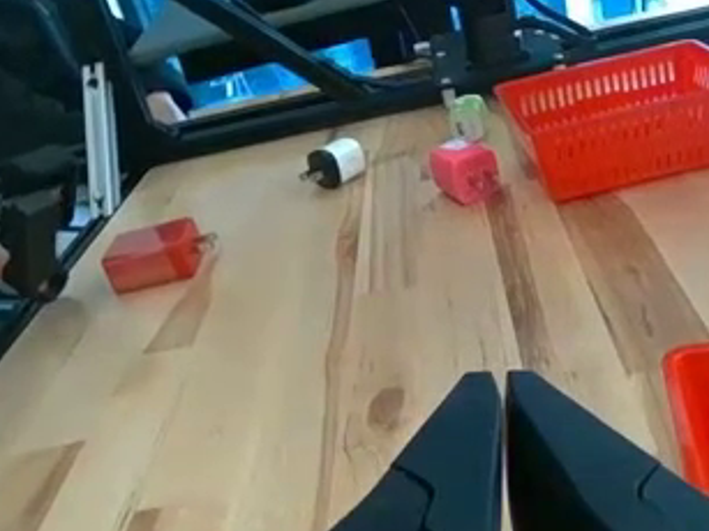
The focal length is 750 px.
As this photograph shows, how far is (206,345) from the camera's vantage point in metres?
0.440

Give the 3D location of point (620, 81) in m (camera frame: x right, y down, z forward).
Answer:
(0.198, -0.137, 0.538)

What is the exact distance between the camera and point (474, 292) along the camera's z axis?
414mm

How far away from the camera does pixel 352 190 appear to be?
1.929ft

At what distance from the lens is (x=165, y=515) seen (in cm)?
32.5

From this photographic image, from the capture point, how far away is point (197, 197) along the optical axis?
66.6cm

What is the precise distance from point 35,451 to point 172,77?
31.52 inches

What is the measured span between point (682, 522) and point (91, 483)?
0.342 m

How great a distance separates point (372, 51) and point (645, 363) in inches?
32.56

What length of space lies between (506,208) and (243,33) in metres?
0.361

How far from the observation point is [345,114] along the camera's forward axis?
0.746 metres

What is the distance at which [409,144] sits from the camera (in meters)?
0.650

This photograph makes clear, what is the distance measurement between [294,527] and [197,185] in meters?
0.445

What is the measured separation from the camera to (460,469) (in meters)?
0.072

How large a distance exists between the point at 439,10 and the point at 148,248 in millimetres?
666

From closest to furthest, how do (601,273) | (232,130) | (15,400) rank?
(601,273) < (15,400) < (232,130)

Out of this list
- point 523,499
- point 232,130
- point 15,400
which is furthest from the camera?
point 232,130

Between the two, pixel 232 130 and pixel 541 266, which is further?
pixel 232 130

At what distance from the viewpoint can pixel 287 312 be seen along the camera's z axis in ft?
1.478

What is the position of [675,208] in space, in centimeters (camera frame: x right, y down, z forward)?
(19.6, -3.5, 43.6)

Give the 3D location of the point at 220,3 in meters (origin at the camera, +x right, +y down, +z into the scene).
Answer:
(-0.122, -0.244, 0.714)

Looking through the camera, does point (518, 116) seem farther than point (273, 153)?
No

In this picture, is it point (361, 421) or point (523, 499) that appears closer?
point (523, 499)
